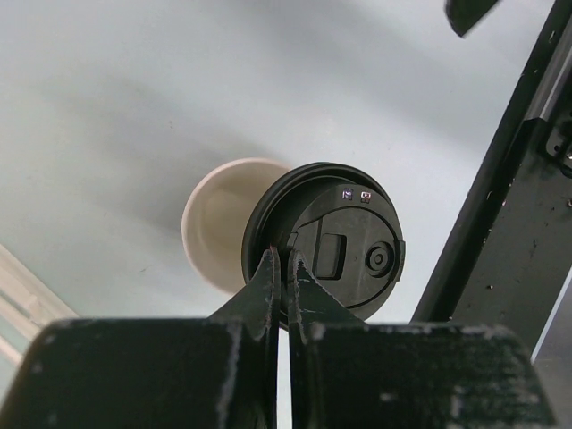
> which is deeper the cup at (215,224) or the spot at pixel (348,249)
cup at (215,224)
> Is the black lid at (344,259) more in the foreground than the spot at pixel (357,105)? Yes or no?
yes
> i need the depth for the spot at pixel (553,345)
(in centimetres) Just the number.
40.0
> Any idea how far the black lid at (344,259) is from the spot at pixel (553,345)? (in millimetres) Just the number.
385
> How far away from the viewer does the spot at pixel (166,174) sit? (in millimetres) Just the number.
287
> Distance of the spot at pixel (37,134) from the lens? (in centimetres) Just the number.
26.3
